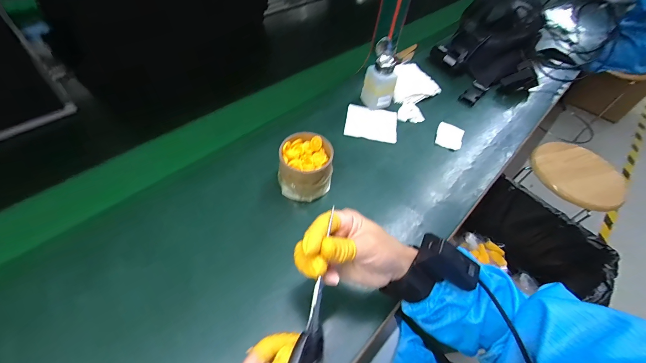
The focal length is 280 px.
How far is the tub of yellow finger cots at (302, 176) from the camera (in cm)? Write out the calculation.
Edge pixels: (305, 131), (305, 202)
Physical span ≈ 11.1 cm
Span in pixels = 202 − 131 = 71 px
Distance = focal length × physical span / span in pixels = 280 × 11.1 / 71 = 43.8 cm
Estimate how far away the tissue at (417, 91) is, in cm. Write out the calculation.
Edge pixels: (414, 63), (414, 123)
Physical span ≈ 13.8 cm
Span in pixels = 123 − 63 = 60 px
Distance = focal length × physical span / span in pixels = 280 × 13.8 / 60 = 64.4 cm
